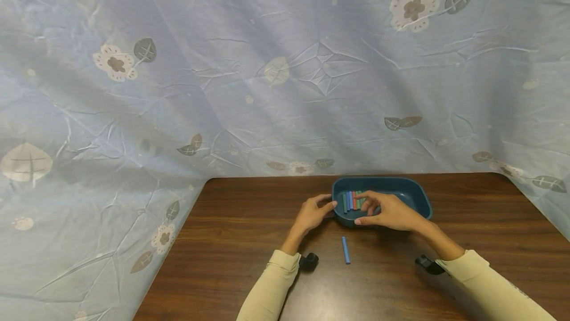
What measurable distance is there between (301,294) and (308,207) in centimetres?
21.4

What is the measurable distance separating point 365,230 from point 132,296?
62.1 centimetres

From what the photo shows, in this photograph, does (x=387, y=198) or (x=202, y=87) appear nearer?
(x=387, y=198)

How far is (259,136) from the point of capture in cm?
66.2

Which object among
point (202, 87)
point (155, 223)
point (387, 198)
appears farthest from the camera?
point (155, 223)

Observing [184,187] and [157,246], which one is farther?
[184,187]

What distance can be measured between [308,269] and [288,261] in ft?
0.314

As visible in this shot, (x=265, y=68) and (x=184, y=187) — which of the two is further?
(x=184, y=187)

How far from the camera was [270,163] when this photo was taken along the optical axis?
2.493 ft

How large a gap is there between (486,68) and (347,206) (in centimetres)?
48.7

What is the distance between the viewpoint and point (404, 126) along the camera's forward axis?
59.0 centimetres

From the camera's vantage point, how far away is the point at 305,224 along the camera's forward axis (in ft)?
1.701

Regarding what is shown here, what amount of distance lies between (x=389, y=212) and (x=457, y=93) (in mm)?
345

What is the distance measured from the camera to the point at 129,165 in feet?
1.693

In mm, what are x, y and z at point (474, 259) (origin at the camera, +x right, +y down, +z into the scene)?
(326, 190, 370)

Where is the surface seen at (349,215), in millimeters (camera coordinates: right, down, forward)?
(187, 178, 621)

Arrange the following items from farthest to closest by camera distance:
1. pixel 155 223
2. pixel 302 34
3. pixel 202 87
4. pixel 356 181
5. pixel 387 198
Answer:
1. pixel 356 181
2. pixel 155 223
3. pixel 202 87
4. pixel 387 198
5. pixel 302 34

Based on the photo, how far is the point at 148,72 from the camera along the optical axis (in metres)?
0.510

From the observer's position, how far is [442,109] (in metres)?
0.530

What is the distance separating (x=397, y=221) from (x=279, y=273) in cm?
27.4

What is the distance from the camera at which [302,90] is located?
531 millimetres

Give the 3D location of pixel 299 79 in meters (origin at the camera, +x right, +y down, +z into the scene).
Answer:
(0.033, -0.212, 0.507)

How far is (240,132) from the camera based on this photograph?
25.60 inches
